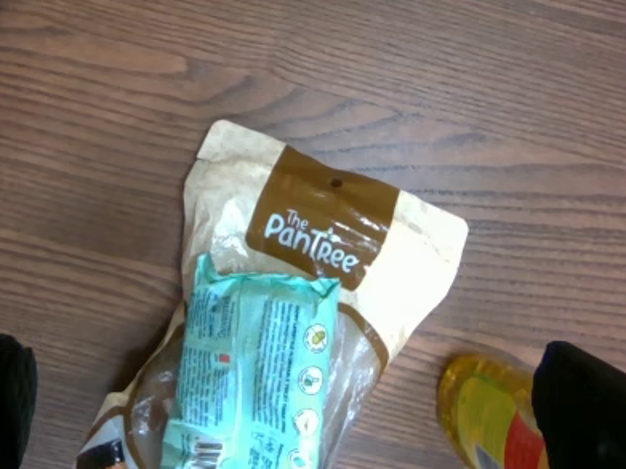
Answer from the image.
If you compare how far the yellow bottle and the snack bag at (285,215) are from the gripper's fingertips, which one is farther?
The yellow bottle

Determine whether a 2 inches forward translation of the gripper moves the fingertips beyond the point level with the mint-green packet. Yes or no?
No

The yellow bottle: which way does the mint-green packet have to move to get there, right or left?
Right

